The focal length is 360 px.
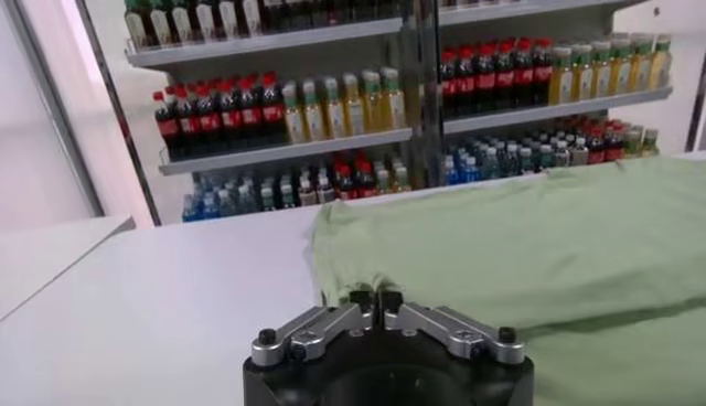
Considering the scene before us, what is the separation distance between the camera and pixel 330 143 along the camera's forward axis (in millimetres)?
1149

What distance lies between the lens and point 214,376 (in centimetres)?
25.0

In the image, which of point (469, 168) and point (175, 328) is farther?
point (469, 168)

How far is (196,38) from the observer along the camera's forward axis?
1.077 m

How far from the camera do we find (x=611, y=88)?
1178 millimetres

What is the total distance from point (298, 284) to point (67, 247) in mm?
355

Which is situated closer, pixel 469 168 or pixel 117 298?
pixel 117 298

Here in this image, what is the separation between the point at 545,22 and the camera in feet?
4.159

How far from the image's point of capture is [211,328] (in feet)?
0.974

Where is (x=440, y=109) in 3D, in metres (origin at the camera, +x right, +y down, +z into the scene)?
(0.256, -0.293, 1.096)

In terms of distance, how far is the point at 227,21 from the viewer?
1073 millimetres

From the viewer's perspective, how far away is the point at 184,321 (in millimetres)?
308

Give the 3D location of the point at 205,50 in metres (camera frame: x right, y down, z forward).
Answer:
(-0.441, -0.457, 1.053)

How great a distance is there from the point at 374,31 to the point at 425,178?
482 millimetres

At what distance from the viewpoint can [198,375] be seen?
253 millimetres

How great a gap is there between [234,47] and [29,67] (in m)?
1.115

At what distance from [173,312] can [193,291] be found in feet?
0.101

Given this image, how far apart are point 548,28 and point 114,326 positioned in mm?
1506

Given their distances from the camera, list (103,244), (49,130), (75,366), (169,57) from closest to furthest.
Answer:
(75,366) < (103,244) < (169,57) < (49,130)

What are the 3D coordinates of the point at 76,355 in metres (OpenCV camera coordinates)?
(-0.221, 0.118, 0.284)

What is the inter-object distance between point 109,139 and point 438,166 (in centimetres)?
151.2

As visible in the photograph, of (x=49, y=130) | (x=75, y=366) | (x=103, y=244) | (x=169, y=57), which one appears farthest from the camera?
(x=49, y=130)
